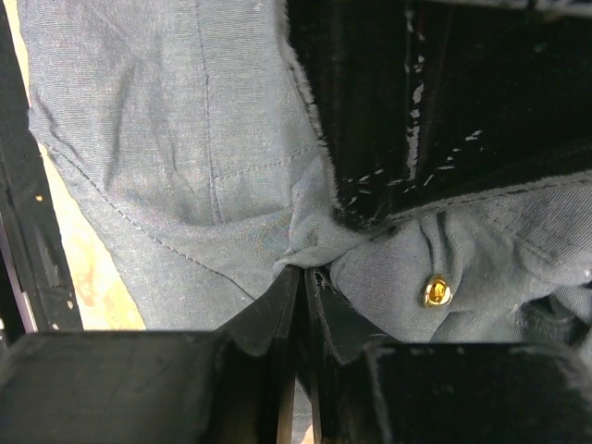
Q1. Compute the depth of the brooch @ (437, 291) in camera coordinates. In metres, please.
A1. about 0.12 m

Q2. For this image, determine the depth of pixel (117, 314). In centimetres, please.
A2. about 17 cm

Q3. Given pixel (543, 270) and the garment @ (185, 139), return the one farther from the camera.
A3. the garment @ (185, 139)

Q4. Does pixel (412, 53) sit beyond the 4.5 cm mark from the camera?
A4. yes

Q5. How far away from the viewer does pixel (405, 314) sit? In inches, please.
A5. about 5 in

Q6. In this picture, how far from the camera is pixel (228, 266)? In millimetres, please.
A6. about 143 mm

